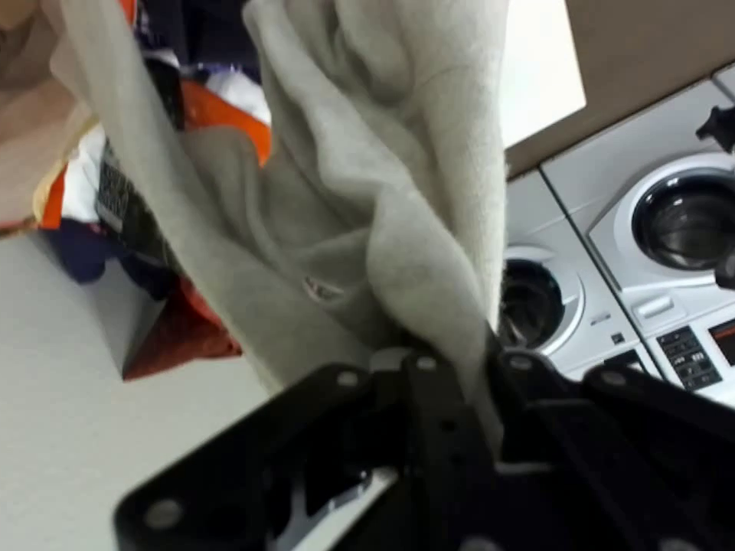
For the point at (x=119, y=485) and the point at (x=617, y=454), whose distance to the camera is larger? Reply in plain English. -> It's the point at (x=119, y=485).
What's farther from the viewpoint: the point at (x=8, y=102) or the point at (x=262, y=336)? Reply in plain English. -> The point at (x=8, y=102) sits farther back.
Tell me the distance from the camera to the point at (x=258, y=318). In centimetres, please. Reply in plain English. -> About 16.8 centimetres from the camera.
Tell me the distance from the viewpoint to the point at (x=631, y=394). In centimetres, please. Reply in plain English. -> About 11.8 centimetres from the camera.
Give me the depth of the point at (x=514, y=395). In centimetres, please. Reply in plain English. -> I'd estimate 11.8 centimetres.
I want to know how far the point at (x=119, y=485) is from the point at (x=8, y=102). In centimetres, please. Reply in plain English. -> Best guess: 48.0 centimetres.
Find the distance between the point at (x=262, y=336) and the point at (x=617, y=454). In centimetres, please. Reply in plain English. -> Around 10.3 centimetres.
